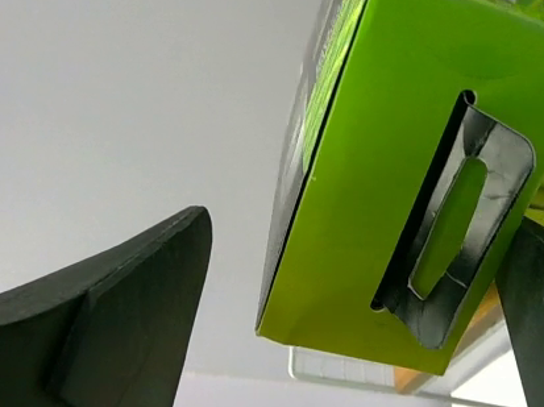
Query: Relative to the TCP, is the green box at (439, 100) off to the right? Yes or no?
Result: Yes.
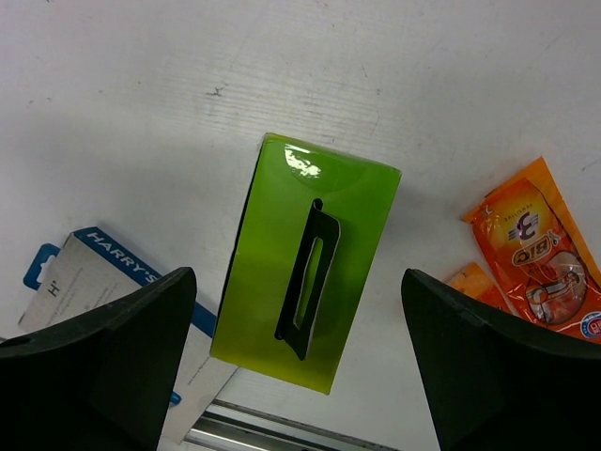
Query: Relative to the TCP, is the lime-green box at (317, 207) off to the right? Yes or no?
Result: Yes.
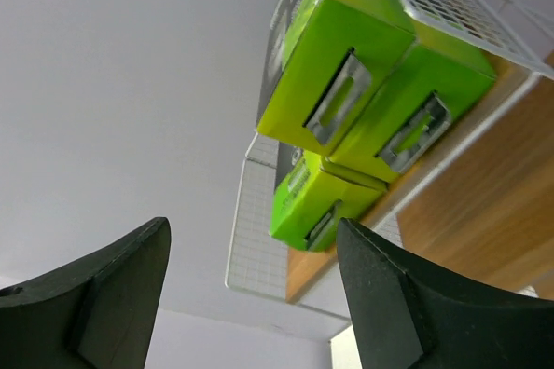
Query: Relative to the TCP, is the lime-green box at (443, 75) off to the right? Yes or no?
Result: Yes.
